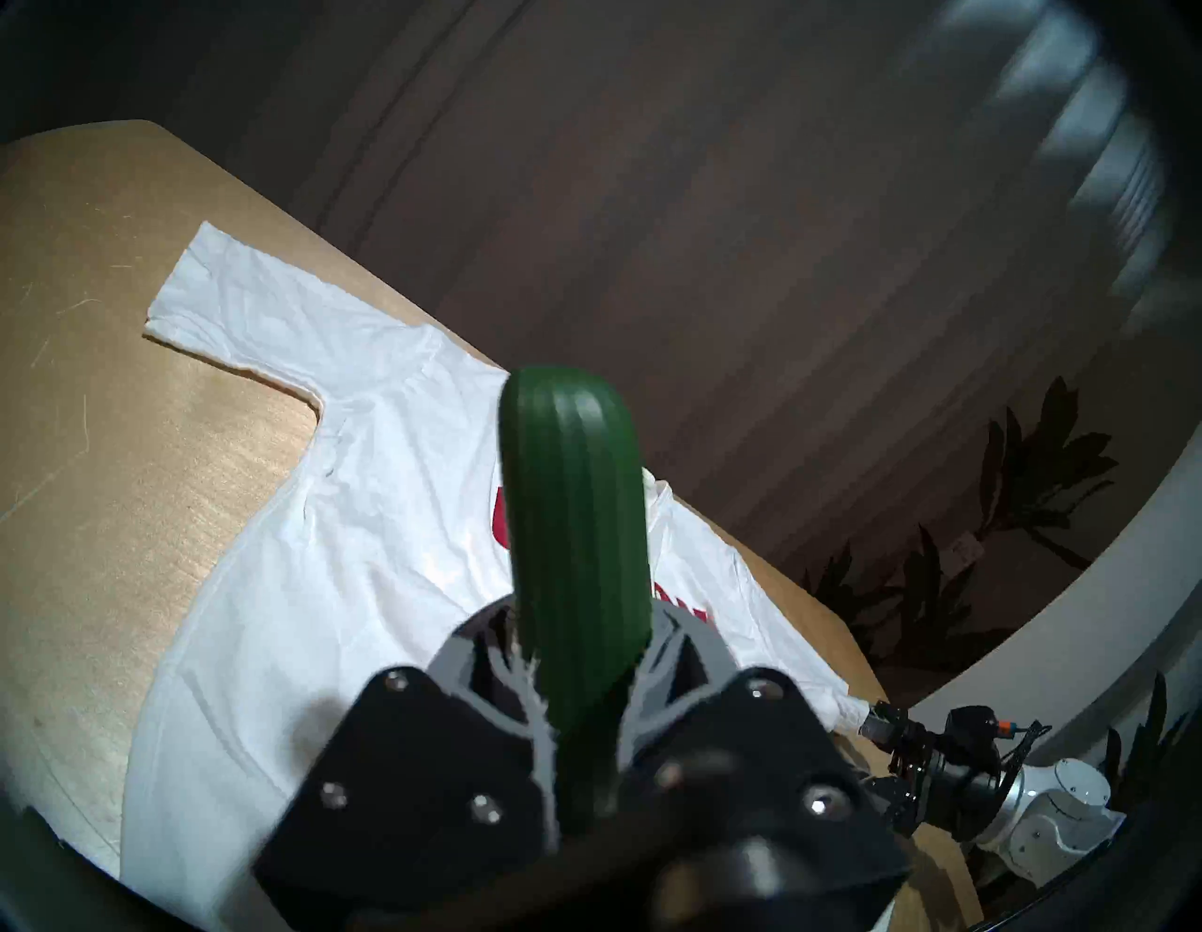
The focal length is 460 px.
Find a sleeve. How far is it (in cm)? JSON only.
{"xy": [235, 306], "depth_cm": 26.0}
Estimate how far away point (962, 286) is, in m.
1.038
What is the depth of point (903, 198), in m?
0.943
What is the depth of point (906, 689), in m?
1.145
